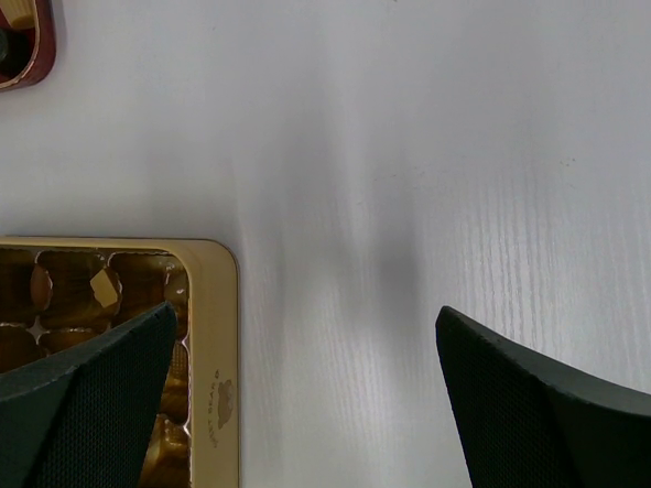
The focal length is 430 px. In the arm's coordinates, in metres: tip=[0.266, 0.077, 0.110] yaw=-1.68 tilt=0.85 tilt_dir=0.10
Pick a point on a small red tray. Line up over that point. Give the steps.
Small red tray: pixel (40, 66)
Going straight down, the gripper lands at: (346, 288)
Gap right in the picture ≈ -0.185 m
Gap up in the picture ≈ 0.131 m
Picture right, in the arm's axes = (cos(yaw), sin(yaw)) = (cos(-1.68), sin(-1.68)) = (-0.109, -0.994)
Picture up, in the arm's axes = (-sin(yaw), cos(yaw)) = (0.994, -0.109)
Move = gap right · picture right + gap up · picture up = -0.185 · (-0.109, -0.994) + 0.131 · (0.994, -0.109) = (0.150, 0.170) m
Goal = tip + move = (0.266, 0.077) + (0.150, 0.170) = (0.416, 0.247) m
Length of the move = √(0.150² + 0.170²) = 0.227 m
Already lined up (within 0.02 m)? 0.227 ≥ 0.02, so no
